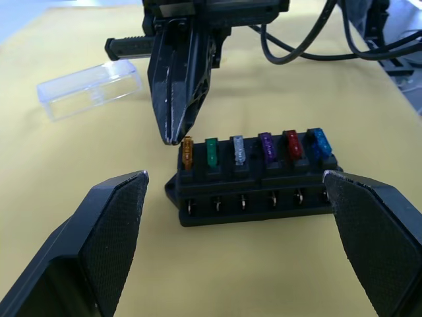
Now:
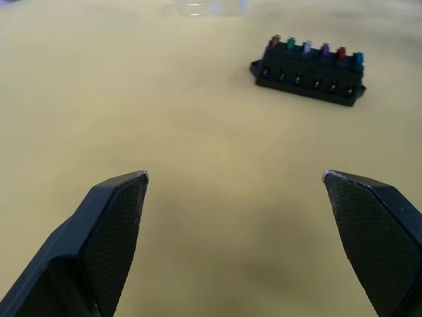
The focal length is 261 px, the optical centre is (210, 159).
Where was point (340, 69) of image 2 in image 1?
[300, 168]
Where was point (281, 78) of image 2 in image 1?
[218, 209]
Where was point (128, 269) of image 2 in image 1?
on the gripper
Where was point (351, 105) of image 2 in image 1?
hidden
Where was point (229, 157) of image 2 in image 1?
out of view
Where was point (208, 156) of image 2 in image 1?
out of view
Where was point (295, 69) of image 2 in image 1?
[233, 192]
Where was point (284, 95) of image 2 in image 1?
[231, 227]
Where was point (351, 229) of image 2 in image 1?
on the gripper
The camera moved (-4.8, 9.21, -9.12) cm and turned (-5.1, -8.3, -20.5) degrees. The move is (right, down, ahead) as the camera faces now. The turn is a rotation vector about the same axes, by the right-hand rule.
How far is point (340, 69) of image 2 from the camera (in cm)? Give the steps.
Same point in image 1: (300, 168)
Lens distortion: small
Without the rotation = (300, 168) rotated by (5.1, 8.3, 20.5) degrees = (338, 185)
Disparity in y = 185 - 69 = 116 px
Pixels from centre = 185 - 159 = 26 px
Depth = (focal length · move down - pixels from centre · move ahead) / disparity = (261 · 9.21 - 26 · (-9.12)) / 116 = (2403.81 - (-237.12)) / 116 = 2640.93 / 116 = 22.8 cm
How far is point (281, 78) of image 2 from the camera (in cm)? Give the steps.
Same point in image 1: (218, 209)
Lens distortion: small
Without the rotation = (218, 209) rotated by (5.1, 8.3, 20.5) degrees = (241, 192)
Disparity in y = 192 - 78 = 114 px
Pixels from centre = 192 - 159 = 33 px
Depth = (focal length · move down - pixels from centre · move ahead) / disparity = (261 · 9.21 - 33 · (-9.12)) / 114 = (2403.81 - (-300.96)) / 114 = 2704.77 / 114 = 23.7 cm
